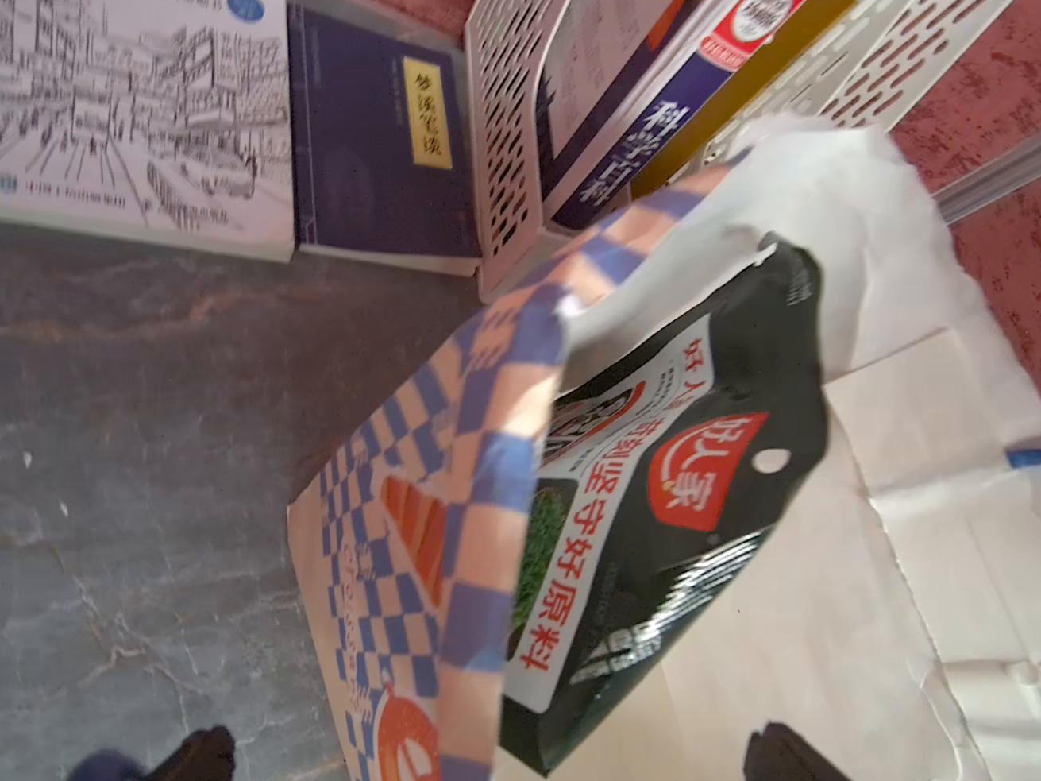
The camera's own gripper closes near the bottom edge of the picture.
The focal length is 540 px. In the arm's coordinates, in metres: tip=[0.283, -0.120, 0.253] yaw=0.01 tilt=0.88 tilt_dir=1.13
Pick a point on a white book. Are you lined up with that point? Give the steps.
White book: pixel (91, 101)
Where the gripper would land, going straight down: (366, 699)
Gap right in the picture ≈ -0.140 m
Gap up in the picture ≈ 0.289 m
Picture right, in the arm's axes = (cos(yaw), sin(yaw)) = (cos(0.01), sin(0.01)) = (1.000, 0.010)
Picture up, in the arm's axes = (-sin(yaw), cos(yaw)) = (-0.010, 1.000)
Move = gap right × picture right + gap up × picture up = -0.140 × (1.000, 0.010) + 0.289 × (-0.010, 1.000) = (-0.143, 0.288) m
New position = tip + move = (0.283, -0.120) + (-0.143, 0.288) = (0.140, 0.168) m
Distance to move = √((-0.143)² + 0.288²) = 0.322 m
Lined up (within 0.02 m)? 0.322 ≥ 0.02, so no
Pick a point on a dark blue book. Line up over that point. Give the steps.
Dark blue book: pixel (382, 153)
Where the gripper would land, going straight down: (366, 699)
Gap right in the picture ≈ 0.028 m
Gap up in the picture ≈ 0.332 m
Picture right, in the arm's axes = (cos(yaw), sin(yaw)) = (cos(0.01), sin(0.01)) = (1.000, 0.010)
Picture up, in the arm's axes = (-sin(yaw), cos(yaw)) = (-0.010, 1.000)
Move = gap right × picture right + gap up × picture up = 0.028 × (1.000, 0.010) + 0.332 × (-0.010, 1.000) = (0.025, 0.332) m
New position = tip + move = (0.283, -0.120) + (0.025, 0.332) = (0.308, 0.212) m
Distance to move = √(0.025² + 0.332²) = 0.333 m
Lined up to begin with (within 0.02 m)? 0.333 ≥ 0.02, so no
